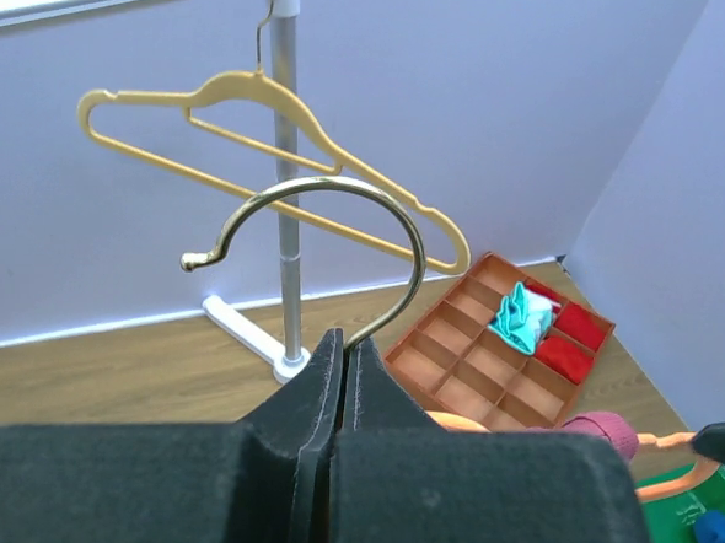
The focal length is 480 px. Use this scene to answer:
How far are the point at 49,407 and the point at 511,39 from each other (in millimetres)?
796

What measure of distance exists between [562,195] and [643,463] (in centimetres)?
47.1

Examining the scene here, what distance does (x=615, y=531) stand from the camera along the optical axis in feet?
0.094

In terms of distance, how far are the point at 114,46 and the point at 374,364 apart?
542 mm

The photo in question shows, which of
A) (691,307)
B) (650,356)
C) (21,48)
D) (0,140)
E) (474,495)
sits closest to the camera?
(474,495)

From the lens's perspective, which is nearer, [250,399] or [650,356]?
[250,399]

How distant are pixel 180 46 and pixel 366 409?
0.557 metres

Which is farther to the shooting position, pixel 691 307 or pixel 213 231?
pixel 691 307

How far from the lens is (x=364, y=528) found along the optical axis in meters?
0.029

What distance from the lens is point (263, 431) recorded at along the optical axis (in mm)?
74

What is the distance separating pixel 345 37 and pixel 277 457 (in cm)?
60.4

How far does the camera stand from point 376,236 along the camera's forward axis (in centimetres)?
81.2

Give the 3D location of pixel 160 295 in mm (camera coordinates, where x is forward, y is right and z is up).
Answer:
(762, -319, -38)

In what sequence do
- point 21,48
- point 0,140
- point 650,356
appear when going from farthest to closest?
point 650,356, point 0,140, point 21,48

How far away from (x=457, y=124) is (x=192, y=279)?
1.540 feet

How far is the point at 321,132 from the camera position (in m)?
0.396

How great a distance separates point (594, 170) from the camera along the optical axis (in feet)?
2.835

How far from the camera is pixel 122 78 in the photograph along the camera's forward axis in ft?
1.744

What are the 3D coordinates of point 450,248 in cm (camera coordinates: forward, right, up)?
(89.2, 16.3, 4.2)

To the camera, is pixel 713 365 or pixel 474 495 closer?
pixel 474 495

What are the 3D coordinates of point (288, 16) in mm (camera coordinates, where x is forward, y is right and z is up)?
(357, -55, 188)

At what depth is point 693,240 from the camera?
2.466ft

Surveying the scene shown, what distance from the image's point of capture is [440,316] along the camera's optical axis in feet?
2.729
